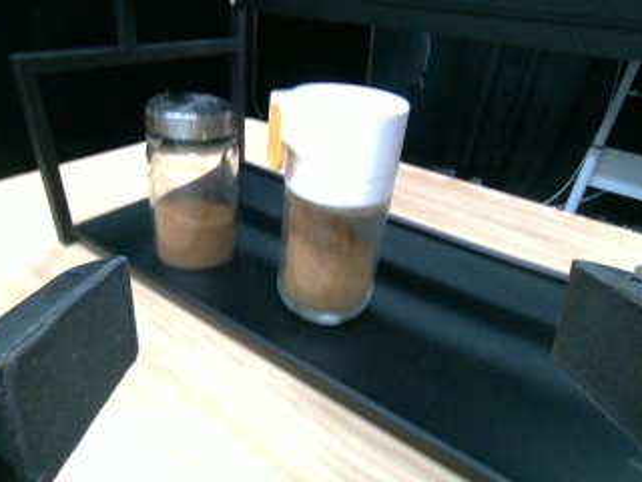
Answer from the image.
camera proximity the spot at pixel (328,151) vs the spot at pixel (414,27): spot at pixel (328,151)
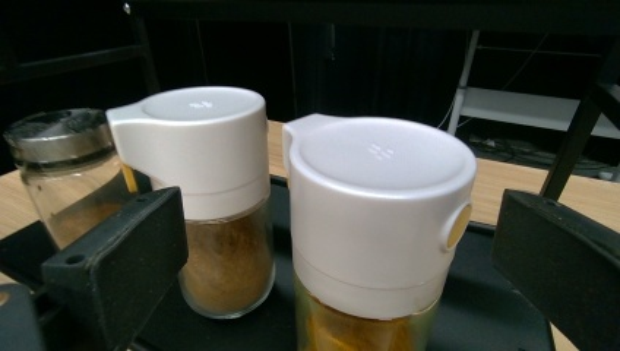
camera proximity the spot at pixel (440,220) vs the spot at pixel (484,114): spot at pixel (440,220)
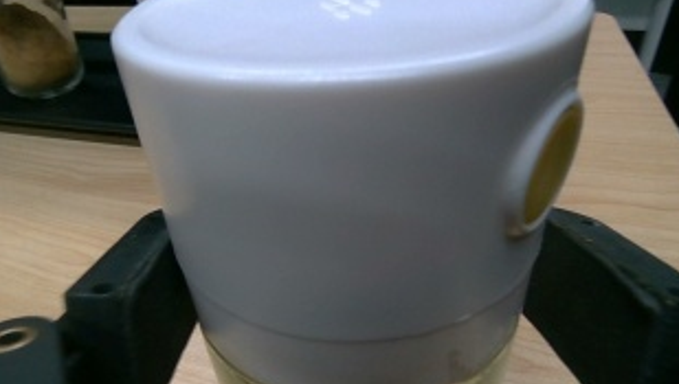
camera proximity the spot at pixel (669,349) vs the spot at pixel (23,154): spot at pixel (669,349)
